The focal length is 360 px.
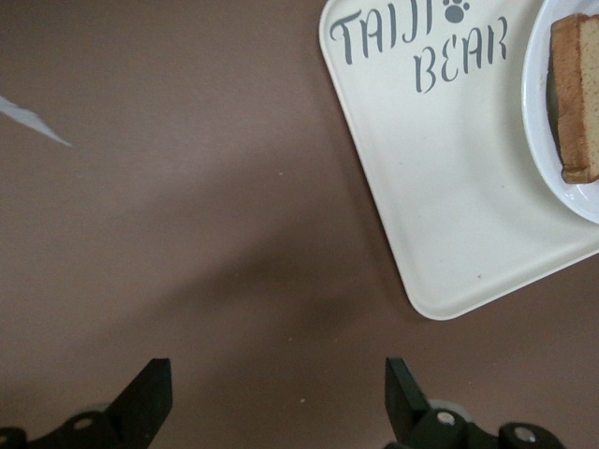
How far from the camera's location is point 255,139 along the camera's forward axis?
26.0 cm

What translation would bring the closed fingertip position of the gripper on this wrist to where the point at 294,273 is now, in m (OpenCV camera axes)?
(0.004, -0.027, 0.118)

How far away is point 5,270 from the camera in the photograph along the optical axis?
251 millimetres

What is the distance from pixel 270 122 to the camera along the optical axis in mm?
259

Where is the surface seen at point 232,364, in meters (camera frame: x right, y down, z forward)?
(-0.055, 0.108, 0.287)

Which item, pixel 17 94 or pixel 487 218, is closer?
pixel 17 94

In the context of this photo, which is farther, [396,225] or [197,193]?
[396,225]

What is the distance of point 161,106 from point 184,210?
0.239ft

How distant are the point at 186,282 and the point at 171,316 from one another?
0.095ft

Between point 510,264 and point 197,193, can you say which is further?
point 510,264

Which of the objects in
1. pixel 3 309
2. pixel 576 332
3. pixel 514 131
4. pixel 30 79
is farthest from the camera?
pixel 576 332

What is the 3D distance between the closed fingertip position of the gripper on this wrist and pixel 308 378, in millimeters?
149

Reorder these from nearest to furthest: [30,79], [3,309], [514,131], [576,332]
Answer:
[30,79], [3,309], [514,131], [576,332]

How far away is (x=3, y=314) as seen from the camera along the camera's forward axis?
0.256 meters

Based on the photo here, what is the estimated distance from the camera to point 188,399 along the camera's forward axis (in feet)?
0.943

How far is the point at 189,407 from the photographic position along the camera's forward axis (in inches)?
11.36

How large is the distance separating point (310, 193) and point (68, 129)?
17.1cm

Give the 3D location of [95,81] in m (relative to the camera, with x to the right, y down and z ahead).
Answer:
(-0.137, -0.098, 0.239)

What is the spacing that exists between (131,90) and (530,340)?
382 millimetres

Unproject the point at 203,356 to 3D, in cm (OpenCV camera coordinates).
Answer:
(-7.7, 10.0, 28.2)

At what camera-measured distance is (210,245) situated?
268mm

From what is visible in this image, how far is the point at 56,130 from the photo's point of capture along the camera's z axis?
241 mm

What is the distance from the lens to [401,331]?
0.993 feet

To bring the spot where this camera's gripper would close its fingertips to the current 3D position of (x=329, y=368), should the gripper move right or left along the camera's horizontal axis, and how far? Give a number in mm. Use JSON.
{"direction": "right", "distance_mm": 33}

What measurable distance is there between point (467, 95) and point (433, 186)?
0.073 metres

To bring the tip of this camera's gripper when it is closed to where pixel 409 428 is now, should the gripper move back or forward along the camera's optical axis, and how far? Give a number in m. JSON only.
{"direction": "back", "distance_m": 0.051}

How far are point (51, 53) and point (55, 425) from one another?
26.9 centimetres
